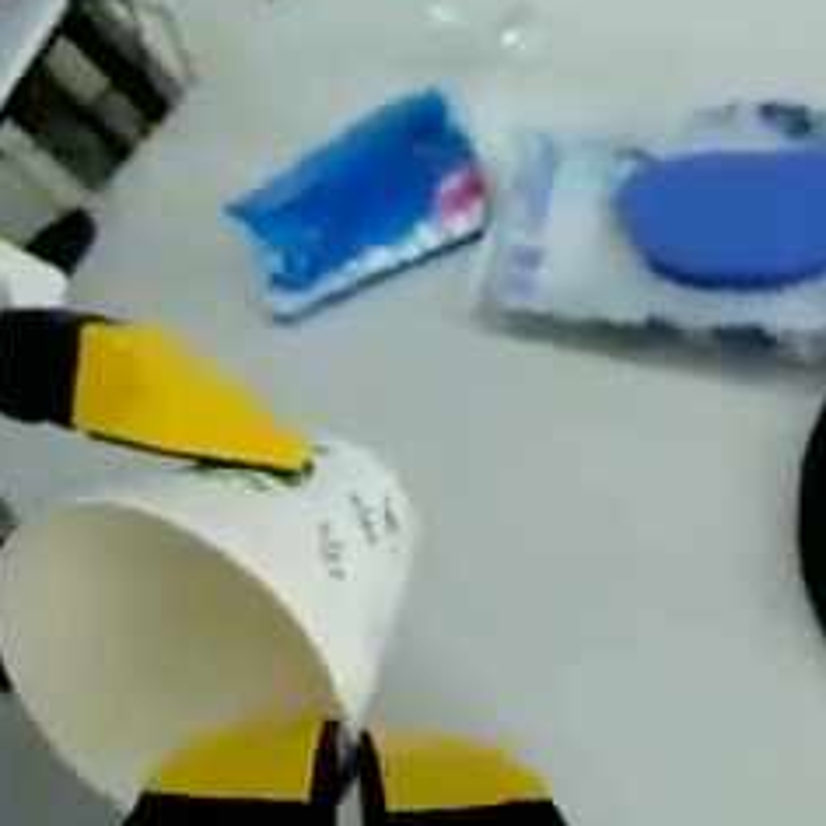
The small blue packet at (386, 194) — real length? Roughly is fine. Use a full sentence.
The physical length of the small blue packet at (386, 194) comes to roughly 12cm.
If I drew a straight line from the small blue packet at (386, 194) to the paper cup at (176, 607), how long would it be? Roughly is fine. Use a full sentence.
From the small blue packet at (386, 194) to the paper cup at (176, 607) it is 29cm.
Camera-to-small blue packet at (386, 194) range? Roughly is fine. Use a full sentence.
Measured from the camera, the small blue packet at (386, 194) is 36cm away.
